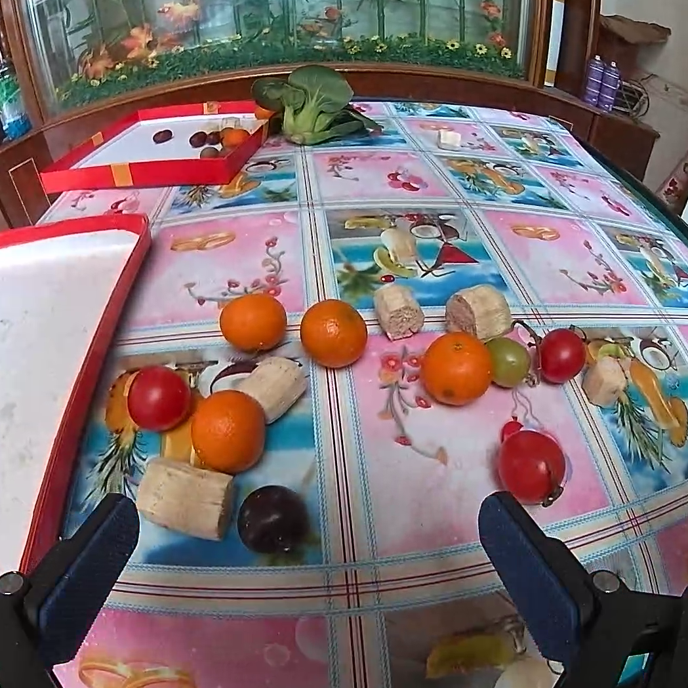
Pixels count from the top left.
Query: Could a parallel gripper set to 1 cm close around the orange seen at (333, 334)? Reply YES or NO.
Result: NO.
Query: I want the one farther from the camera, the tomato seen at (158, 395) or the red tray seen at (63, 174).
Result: The red tray.
